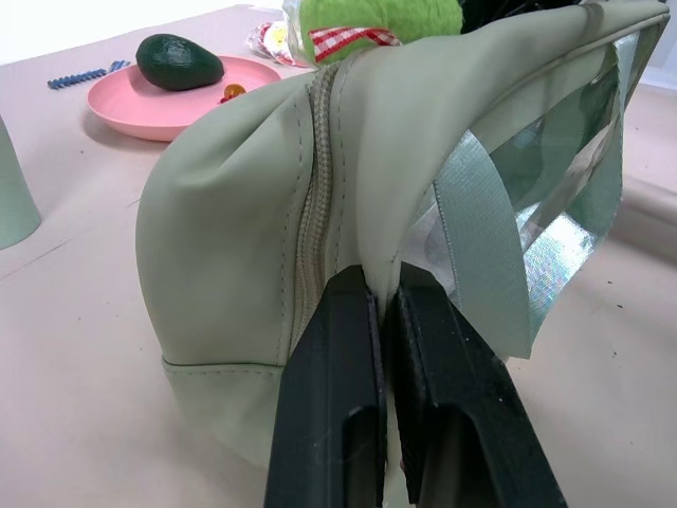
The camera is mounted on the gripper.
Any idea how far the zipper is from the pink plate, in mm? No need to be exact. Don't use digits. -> Four hundred six millimetres
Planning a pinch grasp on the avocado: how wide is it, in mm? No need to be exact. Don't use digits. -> Fifty-five millimetres
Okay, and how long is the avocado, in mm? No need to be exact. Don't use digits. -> Eighty-four millimetres
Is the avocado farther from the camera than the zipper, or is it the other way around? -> The avocado
